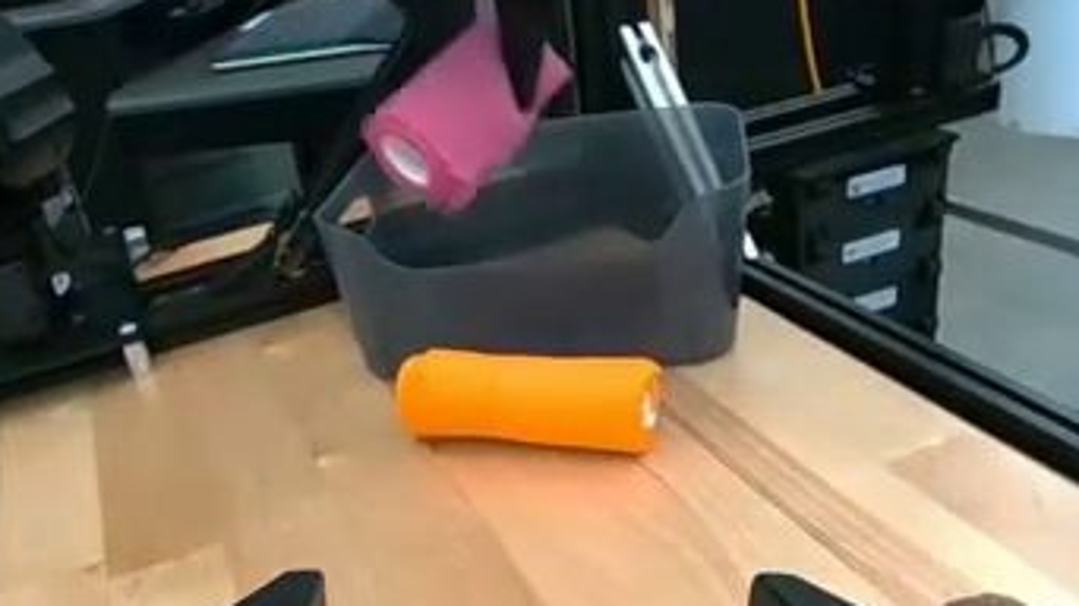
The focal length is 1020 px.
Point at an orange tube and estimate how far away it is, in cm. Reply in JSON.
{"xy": [575, 402], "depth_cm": 42.3}
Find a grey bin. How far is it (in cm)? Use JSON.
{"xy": [585, 266], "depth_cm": 45.8}
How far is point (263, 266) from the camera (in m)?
0.660
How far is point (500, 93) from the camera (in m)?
0.432
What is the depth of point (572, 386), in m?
0.424
